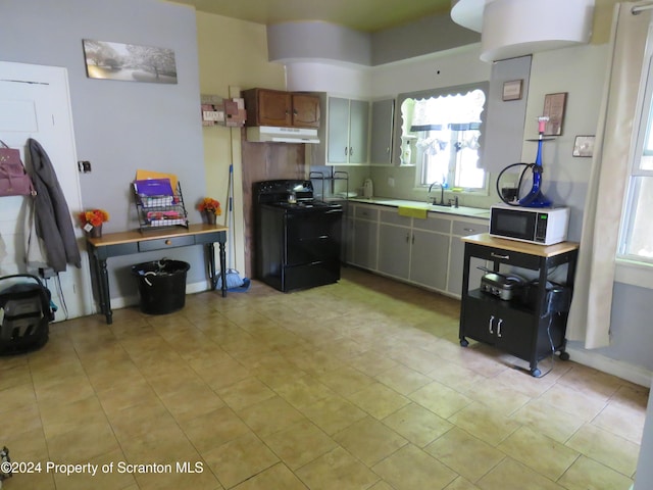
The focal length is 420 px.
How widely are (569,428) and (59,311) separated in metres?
3.98

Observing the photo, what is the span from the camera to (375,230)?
16.4 feet

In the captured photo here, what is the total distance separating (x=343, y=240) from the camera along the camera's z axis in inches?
216

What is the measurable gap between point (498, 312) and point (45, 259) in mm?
3568

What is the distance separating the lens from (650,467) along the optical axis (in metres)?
1.38

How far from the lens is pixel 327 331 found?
3.56 meters

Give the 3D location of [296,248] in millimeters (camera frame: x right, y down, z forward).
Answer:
(-321, 38, 4441)

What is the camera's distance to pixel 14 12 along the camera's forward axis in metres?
3.17

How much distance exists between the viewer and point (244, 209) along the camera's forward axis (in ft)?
15.6

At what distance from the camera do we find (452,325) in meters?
3.71

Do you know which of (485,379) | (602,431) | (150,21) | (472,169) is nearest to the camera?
(602,431)

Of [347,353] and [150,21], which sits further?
[150,21]

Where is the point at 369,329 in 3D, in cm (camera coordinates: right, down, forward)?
(38, 73, 362)

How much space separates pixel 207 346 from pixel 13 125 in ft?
7.54

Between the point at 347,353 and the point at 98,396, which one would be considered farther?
the point at 347,353

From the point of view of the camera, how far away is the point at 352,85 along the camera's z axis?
197 inches

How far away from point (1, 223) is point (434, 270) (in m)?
3.91

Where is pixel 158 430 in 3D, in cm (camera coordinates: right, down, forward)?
(-92, 102, 229)

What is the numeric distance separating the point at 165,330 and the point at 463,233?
2.87 meters

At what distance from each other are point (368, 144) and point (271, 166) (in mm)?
1292

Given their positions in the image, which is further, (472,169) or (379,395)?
(472,169)

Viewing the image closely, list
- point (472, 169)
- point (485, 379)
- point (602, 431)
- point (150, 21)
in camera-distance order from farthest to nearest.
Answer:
point (472, 169) > point (150, 21) > point (485, 379) > point (602, 431)

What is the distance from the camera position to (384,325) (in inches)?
146
